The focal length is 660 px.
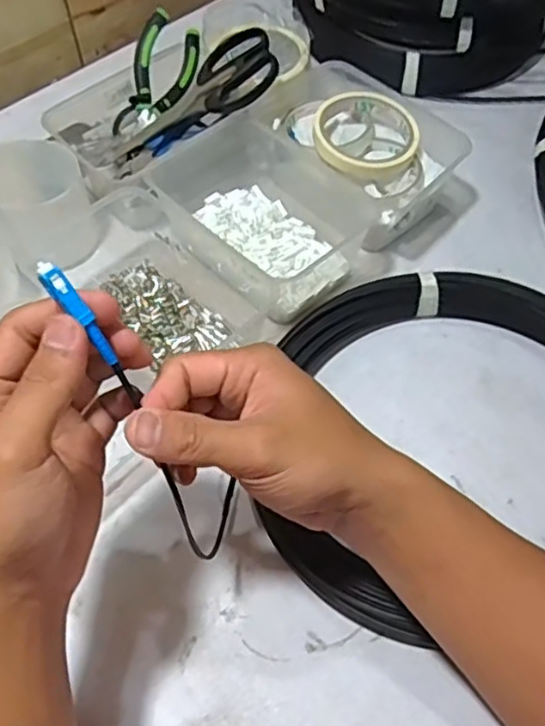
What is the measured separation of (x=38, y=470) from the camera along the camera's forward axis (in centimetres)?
25.3

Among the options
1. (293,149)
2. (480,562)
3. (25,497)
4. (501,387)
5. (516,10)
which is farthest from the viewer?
(516,10)

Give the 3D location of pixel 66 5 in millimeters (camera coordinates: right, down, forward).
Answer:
(-246, -427, 847)

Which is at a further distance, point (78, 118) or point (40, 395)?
point (78, 118)

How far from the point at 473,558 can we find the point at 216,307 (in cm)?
32.1

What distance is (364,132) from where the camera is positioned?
1.976 feet

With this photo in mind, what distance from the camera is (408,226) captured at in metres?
0.593

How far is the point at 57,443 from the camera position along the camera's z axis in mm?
313

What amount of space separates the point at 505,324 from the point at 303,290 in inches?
6.60

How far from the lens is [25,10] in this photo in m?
0.816

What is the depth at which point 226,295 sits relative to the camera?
571 mm

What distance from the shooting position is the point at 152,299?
0.554 meters

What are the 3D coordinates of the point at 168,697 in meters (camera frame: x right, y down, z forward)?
(-0.063, 0.202, 0.384)

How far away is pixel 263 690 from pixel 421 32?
24.52 inches

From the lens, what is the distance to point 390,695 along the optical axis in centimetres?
37.9

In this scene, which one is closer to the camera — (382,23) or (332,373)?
(332,373)

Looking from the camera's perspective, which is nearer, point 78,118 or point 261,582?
point 261,582

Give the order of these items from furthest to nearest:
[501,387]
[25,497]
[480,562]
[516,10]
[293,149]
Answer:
[516,10] > [293,149] > [501,387] > [480,562] > [25,497]

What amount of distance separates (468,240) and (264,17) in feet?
0.964

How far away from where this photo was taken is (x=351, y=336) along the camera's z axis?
55.2cm

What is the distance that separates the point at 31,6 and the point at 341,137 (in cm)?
45.1

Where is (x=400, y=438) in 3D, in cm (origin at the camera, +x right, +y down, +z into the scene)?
(9.7, 5.8, 49.2)

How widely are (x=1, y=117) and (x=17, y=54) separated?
0.583 ft
